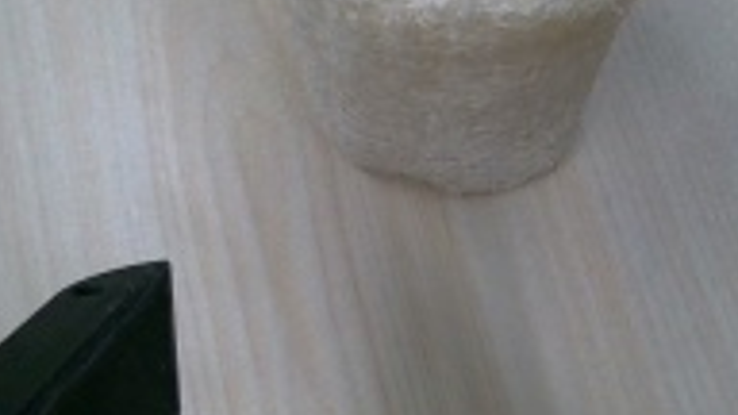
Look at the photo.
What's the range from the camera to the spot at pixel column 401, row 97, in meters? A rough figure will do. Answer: 0.13
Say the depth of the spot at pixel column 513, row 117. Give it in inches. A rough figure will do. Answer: 6
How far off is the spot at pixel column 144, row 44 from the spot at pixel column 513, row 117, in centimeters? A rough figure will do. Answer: 9
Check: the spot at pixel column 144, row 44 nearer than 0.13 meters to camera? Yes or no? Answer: no
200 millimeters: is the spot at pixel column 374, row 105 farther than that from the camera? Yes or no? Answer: no
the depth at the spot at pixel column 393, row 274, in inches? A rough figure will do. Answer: 7
